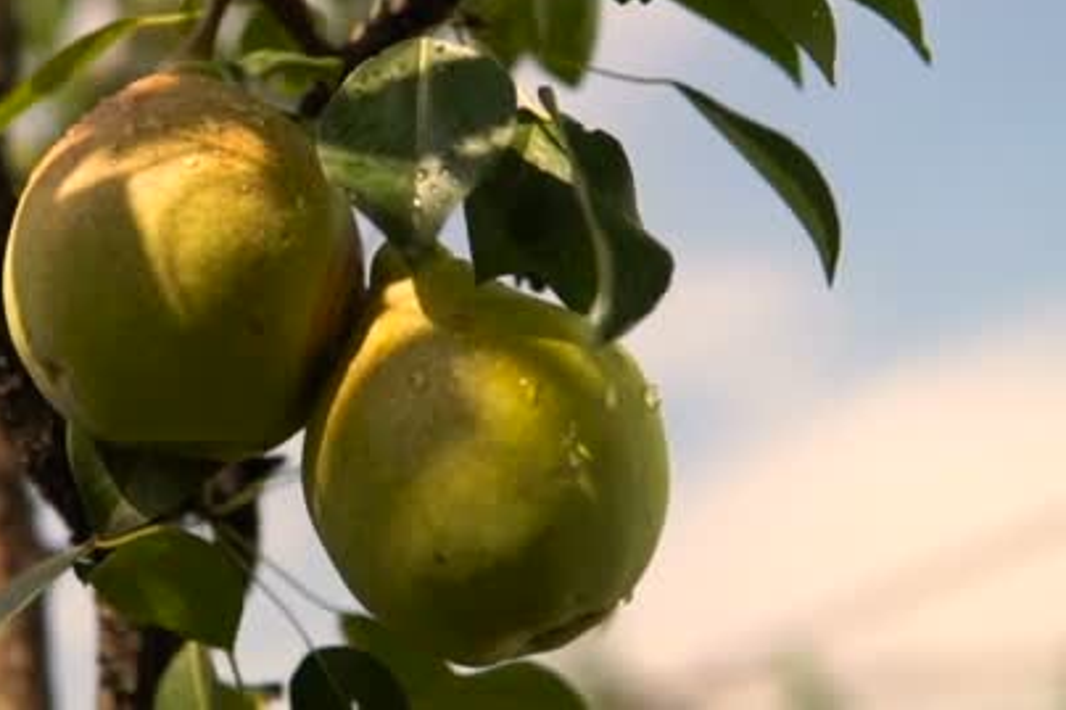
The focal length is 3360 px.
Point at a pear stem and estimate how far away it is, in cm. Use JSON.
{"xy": [270, 1], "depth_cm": 74.5}
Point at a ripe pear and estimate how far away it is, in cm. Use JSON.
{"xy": [484, 468], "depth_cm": 62.9}
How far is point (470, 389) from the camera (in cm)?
63.5
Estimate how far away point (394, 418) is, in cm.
63.7
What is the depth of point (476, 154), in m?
0.618
